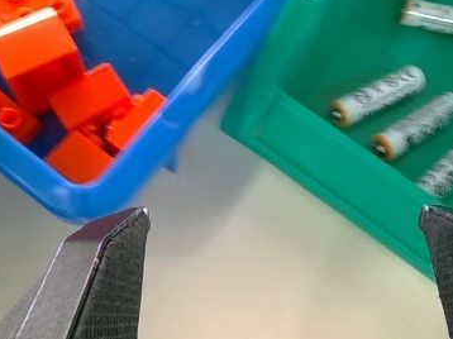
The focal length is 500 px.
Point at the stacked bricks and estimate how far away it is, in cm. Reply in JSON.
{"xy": [56, 58], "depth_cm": 20.2}
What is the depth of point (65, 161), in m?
0.203
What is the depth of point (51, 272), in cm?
7.2
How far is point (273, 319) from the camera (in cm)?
21.8
